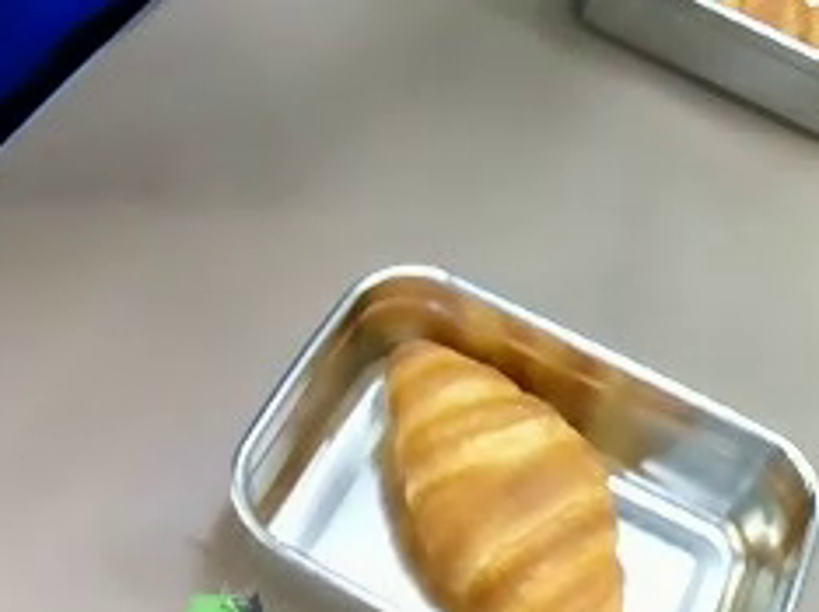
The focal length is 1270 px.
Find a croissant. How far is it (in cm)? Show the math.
Location: (498, 487)
Endpoints: (405, 539), (611, 498)
Apparent span = sqrt((611 - 405)^2 + (539 - 498)^2) = 210 px
Physical span: about 7.3 cm
Depth = focal length * physical span / apparent span = 1270 * 7.3 / 210 = 44.1 cm
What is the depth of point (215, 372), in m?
0.472
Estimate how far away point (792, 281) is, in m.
0.581
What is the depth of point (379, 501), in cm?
45.5
